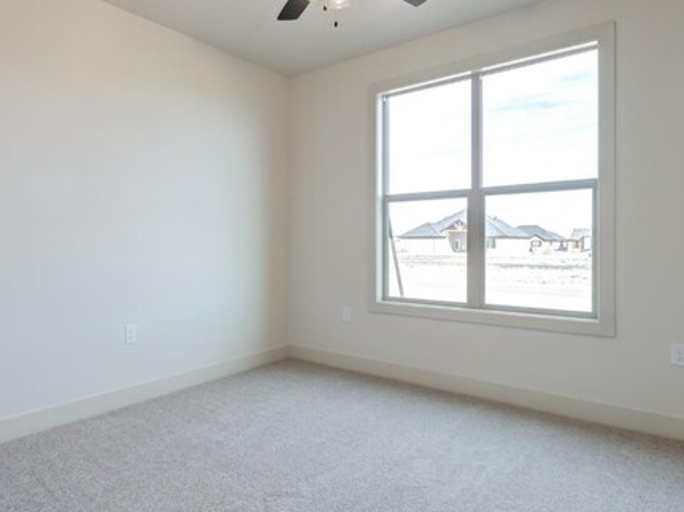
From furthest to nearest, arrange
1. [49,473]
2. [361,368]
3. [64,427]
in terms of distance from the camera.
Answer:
[361,368] → [64,427] → [49,473]

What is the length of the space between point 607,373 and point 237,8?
3246 millimetres

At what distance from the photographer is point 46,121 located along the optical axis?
2600mm

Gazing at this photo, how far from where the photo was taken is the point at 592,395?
312 cm

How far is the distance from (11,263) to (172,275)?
1.10 metres

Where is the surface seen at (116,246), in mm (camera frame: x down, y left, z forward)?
(-63, 1504, 2992)

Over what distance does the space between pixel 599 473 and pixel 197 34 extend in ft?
11.9

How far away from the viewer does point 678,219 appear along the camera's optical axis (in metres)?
2.88

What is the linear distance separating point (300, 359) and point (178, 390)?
4.26 ft

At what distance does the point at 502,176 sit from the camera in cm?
347

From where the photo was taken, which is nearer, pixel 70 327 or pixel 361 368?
pixel 70 327

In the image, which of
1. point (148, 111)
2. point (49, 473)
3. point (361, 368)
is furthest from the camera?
point (361, 368)

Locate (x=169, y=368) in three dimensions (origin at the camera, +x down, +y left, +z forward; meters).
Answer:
(0.82, 1.27, 3.35)

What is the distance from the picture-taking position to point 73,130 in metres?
2.73

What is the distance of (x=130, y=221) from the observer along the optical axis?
308cm

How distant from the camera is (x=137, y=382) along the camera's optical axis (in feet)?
10.2

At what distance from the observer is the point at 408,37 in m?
3.63

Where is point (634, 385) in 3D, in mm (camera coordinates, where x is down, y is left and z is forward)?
(755, -1673, 3011)

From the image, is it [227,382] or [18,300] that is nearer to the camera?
[18,300]

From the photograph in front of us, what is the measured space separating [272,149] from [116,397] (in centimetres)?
245

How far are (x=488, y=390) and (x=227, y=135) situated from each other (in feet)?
9.06

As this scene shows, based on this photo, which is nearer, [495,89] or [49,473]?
[49,473]

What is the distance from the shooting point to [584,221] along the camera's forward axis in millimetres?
3193
